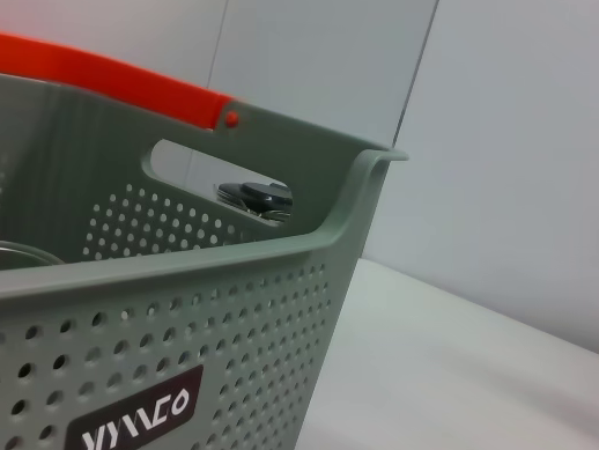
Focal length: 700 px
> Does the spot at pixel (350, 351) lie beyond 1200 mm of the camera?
nope
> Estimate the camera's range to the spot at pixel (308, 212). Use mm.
I'd estimate 382 mm.
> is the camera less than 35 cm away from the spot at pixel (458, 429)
nope
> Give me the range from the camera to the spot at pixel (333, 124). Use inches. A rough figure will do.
It's about 31 in away.
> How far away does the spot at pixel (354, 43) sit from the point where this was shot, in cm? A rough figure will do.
Maybe 76 cm.
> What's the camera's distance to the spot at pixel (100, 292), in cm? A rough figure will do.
18 cm.
